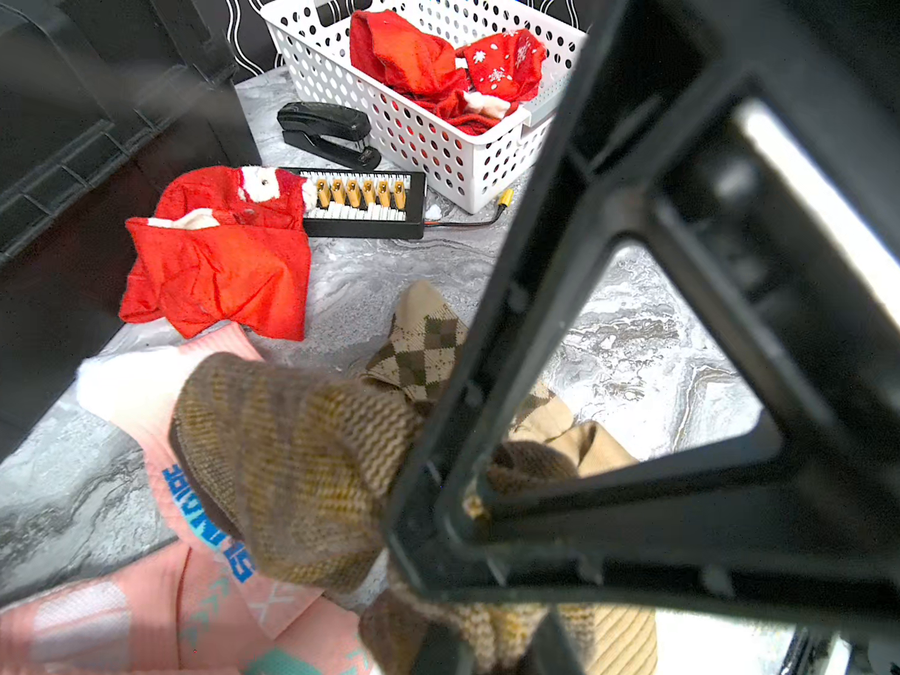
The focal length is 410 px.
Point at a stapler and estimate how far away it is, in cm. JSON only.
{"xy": [311, 119], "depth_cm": 40.3}
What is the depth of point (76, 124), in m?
0.250
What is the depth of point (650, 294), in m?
0.359
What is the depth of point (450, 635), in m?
0.069
